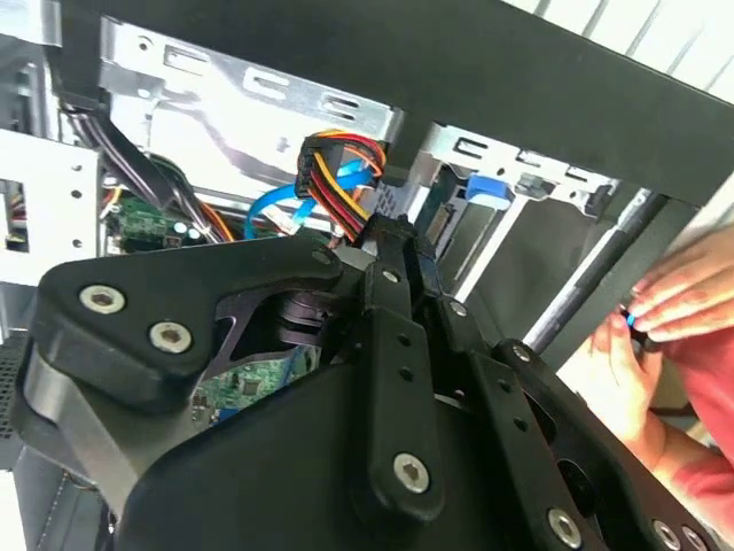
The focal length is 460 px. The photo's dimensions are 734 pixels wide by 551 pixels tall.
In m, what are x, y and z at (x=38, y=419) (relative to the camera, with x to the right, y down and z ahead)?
(-0.056, 0.025, 0.076)

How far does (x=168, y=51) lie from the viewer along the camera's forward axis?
0.399 ft

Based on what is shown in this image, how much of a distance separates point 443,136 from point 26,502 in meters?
0.329

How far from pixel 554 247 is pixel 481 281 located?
80mm

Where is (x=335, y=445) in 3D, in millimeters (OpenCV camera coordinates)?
(-5, 28, 73)

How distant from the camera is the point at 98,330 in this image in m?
0.067

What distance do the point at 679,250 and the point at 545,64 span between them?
408 mm

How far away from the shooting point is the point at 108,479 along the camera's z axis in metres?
0.066

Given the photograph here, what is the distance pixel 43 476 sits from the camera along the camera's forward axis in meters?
0.305

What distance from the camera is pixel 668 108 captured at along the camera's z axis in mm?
152

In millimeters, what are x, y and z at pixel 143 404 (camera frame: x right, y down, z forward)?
(-34, 20, 69)

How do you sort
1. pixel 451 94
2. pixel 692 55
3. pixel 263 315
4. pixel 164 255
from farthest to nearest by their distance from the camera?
pixel 692 55, pixel 451 94, pixel 263 315, pixel 164 255

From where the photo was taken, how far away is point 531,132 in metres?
0.150

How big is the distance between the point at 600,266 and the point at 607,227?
22 mm

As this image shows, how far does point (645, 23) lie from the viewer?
0.308m

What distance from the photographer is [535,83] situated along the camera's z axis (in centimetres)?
14.0

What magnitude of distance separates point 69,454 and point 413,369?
2.45 inches

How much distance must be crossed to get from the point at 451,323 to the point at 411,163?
2.40 inches

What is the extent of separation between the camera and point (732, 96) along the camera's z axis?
13.80 inches

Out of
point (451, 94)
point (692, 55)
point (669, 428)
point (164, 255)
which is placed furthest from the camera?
point (669, 428)

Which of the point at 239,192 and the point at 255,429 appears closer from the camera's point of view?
the point at 255,429

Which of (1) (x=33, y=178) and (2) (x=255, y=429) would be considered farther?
(1) (x=33, y=178)

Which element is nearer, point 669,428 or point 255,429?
point 255,429
